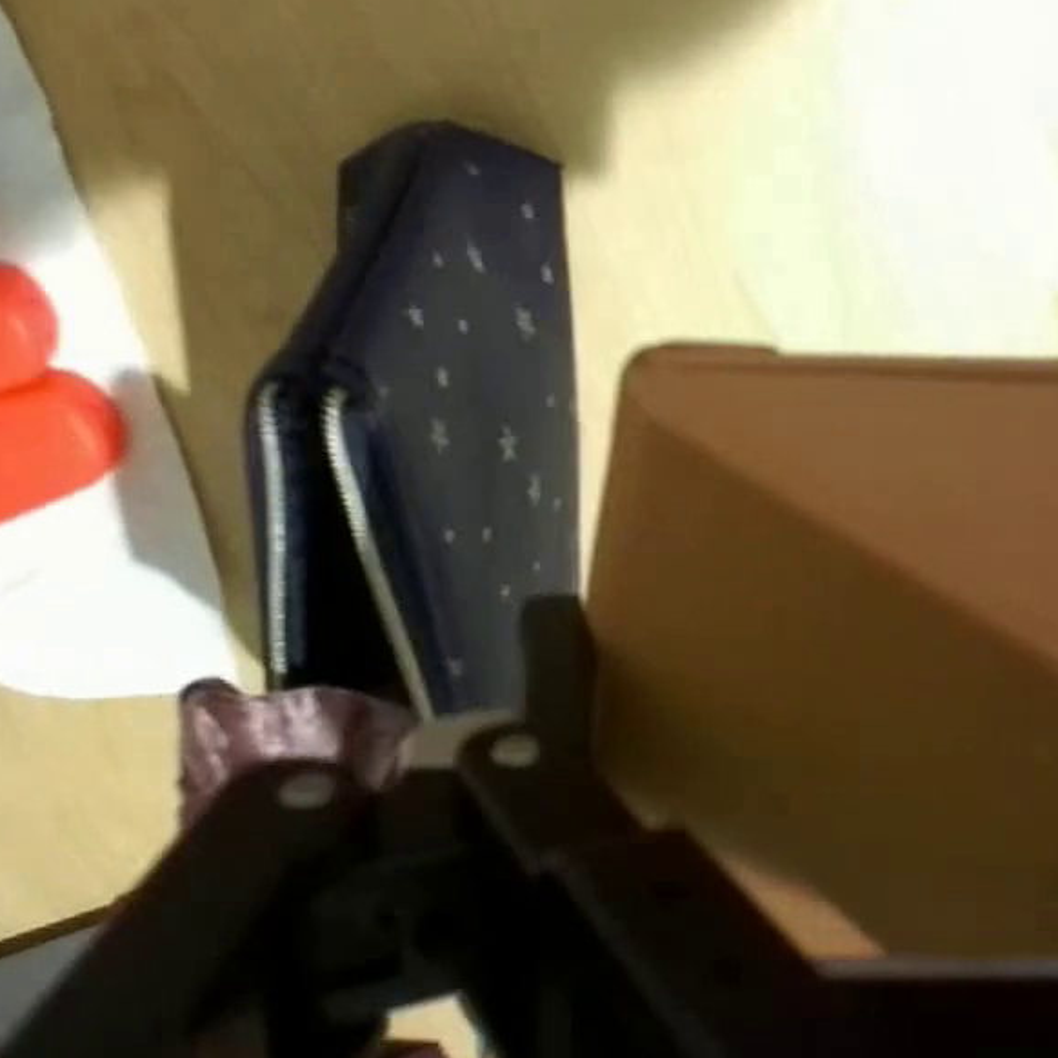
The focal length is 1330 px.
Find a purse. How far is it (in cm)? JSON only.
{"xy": [479, 359], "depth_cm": 29.8}
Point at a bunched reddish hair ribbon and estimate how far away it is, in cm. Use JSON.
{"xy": [279, 728], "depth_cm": 26.2}
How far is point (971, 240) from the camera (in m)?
0.342
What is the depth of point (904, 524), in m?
0.121
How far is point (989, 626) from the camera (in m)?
0.111
